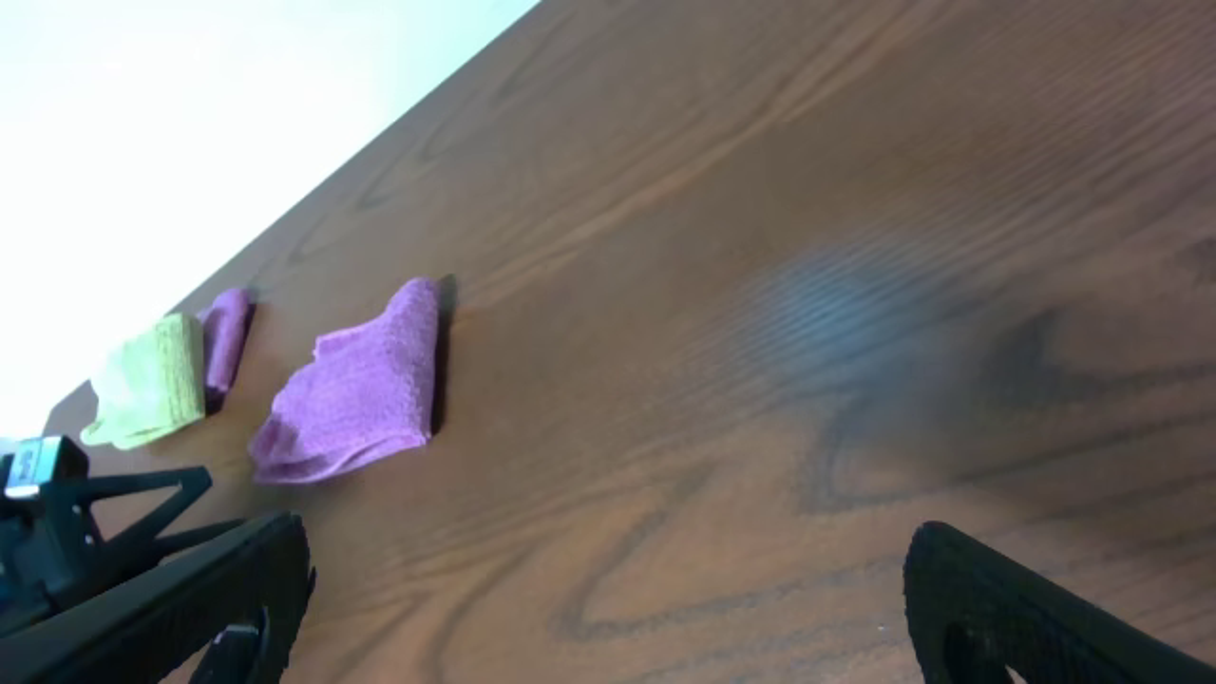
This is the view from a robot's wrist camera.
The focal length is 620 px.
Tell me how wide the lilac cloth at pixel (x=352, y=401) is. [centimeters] about 15.7 cm
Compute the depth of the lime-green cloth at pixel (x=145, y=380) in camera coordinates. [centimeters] about 61.7 cm
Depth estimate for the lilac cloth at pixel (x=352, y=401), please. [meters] about 0.430 m
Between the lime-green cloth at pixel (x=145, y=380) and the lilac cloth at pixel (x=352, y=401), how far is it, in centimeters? about 34.2 cm
